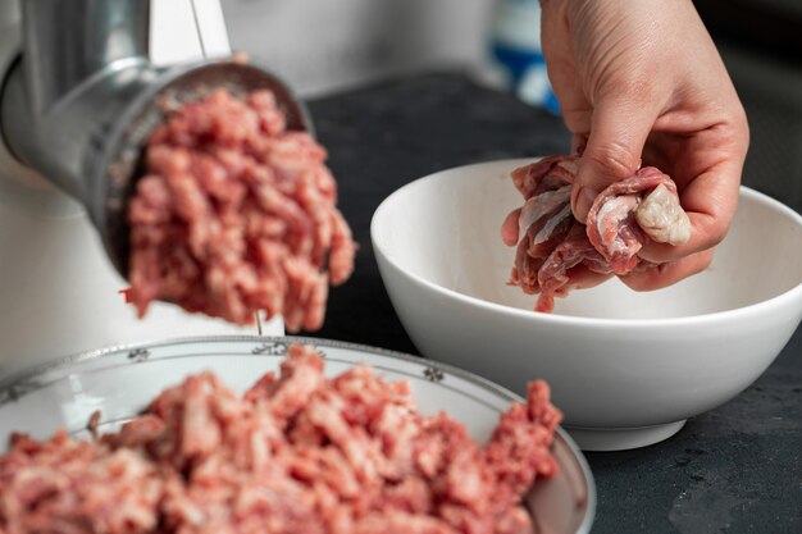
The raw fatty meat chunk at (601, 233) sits 66.1 centimetres from the camera.
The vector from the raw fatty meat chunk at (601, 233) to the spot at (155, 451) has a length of 20.5 centimetres.
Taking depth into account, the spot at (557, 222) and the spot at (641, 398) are 10.5 centimetres apart.
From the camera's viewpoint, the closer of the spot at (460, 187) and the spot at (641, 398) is the spot at (641, 398).
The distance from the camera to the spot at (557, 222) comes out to 70.0 centimetres.
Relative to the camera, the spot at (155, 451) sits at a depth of 55.7 centimetres.
